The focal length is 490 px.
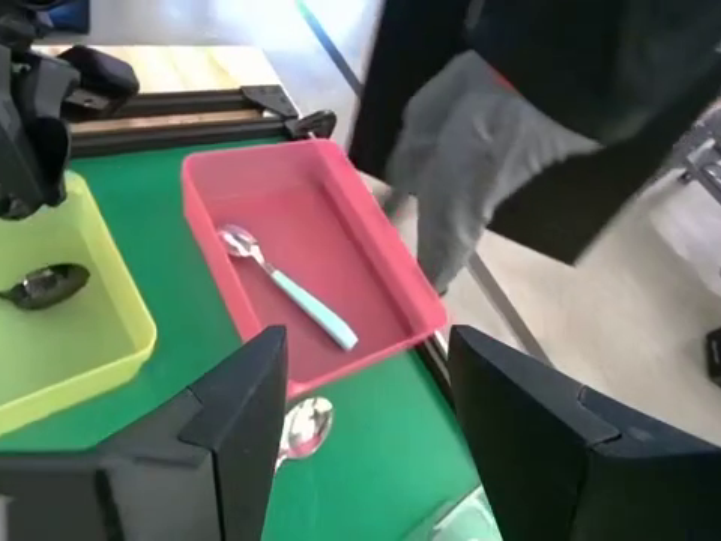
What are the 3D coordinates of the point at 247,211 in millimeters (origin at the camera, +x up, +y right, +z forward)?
(66, -127, 538)

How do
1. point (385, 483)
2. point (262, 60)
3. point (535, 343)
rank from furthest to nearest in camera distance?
1. point (535, 343)
2. point (262, 60)
3. point (385, 483)

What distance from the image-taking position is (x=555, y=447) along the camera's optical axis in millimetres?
70

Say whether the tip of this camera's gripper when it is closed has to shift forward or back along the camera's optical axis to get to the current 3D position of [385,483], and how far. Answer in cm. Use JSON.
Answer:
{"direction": "forward", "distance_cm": 32.4}

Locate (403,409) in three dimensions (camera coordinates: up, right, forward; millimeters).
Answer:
(-136, 41, 481)

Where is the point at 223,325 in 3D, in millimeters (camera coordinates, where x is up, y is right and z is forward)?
(-51, -130, 453)

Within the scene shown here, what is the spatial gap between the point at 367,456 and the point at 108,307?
264mm

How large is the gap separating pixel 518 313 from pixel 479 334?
1.849 m

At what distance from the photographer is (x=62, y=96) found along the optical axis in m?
0.257

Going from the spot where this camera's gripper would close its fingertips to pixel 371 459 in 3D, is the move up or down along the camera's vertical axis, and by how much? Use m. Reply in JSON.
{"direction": "down", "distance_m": 0.152}

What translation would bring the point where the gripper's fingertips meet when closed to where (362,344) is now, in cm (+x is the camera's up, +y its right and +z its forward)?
(-5.8, -0.3, 39.1)

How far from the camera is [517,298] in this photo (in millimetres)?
1898

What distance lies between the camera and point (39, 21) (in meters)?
0.255

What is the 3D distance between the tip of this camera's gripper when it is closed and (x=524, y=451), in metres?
0.040

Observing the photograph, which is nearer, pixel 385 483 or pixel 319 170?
pixel 385 483

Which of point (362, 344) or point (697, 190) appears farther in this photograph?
point (697, 190)

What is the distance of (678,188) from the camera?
9.524 feet

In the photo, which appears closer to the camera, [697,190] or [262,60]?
[262,60]

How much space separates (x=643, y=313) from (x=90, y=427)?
2285mm

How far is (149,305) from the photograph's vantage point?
0.434m

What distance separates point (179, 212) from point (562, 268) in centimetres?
191.3

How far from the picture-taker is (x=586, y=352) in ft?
6.175

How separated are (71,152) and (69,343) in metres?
0.211

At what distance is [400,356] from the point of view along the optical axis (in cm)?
51.3

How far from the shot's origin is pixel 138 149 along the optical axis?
52.4cm

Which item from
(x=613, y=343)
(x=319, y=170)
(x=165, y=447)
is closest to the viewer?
(x=165, y=447)

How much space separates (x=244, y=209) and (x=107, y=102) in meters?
0.226
